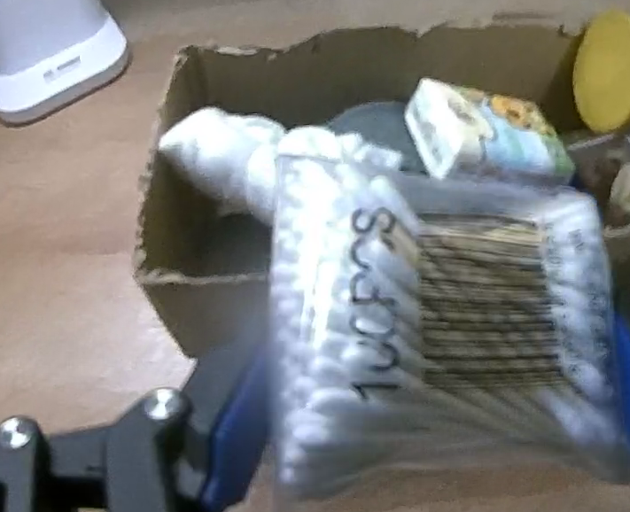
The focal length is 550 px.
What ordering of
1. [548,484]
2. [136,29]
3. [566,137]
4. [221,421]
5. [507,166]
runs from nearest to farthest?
[221,421] → [548,484] → [507,166] → [566,137] → [136,29]

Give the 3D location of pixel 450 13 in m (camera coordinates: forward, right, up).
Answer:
(0.350, 0.092, 0.171)

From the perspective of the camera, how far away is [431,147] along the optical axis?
205mm

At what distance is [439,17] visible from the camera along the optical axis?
347 millimetres

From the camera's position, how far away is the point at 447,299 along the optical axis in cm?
9.7

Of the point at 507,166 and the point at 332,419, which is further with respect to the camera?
the point at 507,166

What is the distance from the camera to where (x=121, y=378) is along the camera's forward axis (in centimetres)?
21.5

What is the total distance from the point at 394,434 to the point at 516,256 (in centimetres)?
4.2

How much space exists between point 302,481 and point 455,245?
0.052 m

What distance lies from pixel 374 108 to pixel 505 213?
0.139 metres

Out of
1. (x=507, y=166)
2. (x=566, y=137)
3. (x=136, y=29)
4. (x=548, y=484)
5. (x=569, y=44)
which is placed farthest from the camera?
(x=136, y=29)

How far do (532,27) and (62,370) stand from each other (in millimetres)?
262

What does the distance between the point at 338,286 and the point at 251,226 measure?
147mm

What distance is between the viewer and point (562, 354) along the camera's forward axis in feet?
0.306

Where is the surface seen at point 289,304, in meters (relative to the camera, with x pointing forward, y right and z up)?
(0.101, -0.005, -0.009)

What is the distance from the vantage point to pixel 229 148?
194mm

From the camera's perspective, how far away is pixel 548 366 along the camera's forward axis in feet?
0.303

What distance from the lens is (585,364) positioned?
3.64 inches

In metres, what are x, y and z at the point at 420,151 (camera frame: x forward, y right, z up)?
(0.214, 0.042, 0.042)

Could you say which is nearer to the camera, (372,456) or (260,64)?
(372,456)

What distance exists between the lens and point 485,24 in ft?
0.718

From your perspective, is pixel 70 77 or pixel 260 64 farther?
pixel 70 77
